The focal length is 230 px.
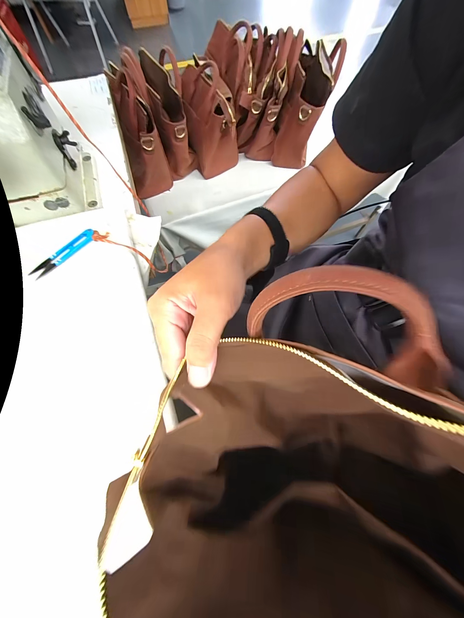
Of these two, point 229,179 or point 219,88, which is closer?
point 219,88

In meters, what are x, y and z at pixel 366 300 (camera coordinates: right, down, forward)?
(0.164, -0.011, 0.275)

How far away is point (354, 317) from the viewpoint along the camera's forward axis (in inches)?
11.25

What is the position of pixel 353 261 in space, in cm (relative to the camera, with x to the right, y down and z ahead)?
(18.1, -7.1, 33.5)

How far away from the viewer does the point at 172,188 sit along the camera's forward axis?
0.692m

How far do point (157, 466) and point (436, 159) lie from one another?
31.2cm

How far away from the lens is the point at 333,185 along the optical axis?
0.980 ft

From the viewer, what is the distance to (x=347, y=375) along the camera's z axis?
0.123m

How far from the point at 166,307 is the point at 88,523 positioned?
1543 millimetres

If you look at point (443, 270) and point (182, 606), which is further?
point (443, 270)

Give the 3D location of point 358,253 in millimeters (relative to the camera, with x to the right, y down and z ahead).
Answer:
(186, -83, 333)

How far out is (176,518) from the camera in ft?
0.470

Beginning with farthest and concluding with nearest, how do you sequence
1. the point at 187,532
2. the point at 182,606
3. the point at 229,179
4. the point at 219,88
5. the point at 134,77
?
the point at 229,179 > the point at 219,88 > the point at 134,77 > the point at 187,532 > the point at 182,606

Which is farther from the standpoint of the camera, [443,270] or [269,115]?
[269,115]

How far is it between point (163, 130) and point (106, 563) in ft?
2.537

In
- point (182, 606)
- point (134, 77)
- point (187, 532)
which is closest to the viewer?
point (182, 606)

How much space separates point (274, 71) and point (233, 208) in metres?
0.333

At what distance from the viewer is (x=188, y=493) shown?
172 millimetres

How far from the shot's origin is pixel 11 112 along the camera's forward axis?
251mm

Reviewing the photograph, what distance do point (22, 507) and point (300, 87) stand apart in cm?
189.4

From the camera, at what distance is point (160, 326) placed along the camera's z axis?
170mm

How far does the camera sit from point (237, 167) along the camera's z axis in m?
0.747
